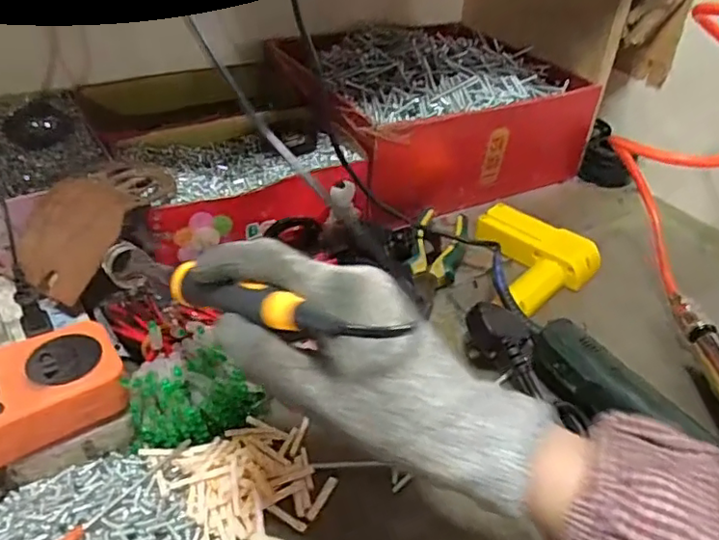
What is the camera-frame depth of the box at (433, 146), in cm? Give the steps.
Edges: (266, 68), (599, 104)
Physical size across the line of sight ≈ 39.5 cm
Size in the image = sqrt((599 - 266)^2 + (104 - 68)^2) = 335 px
Focal length ≈ 600 px
Distance from the camera = focal length * physical size / size in the image = 600 * 39.5 / 335 = 70.7 cm
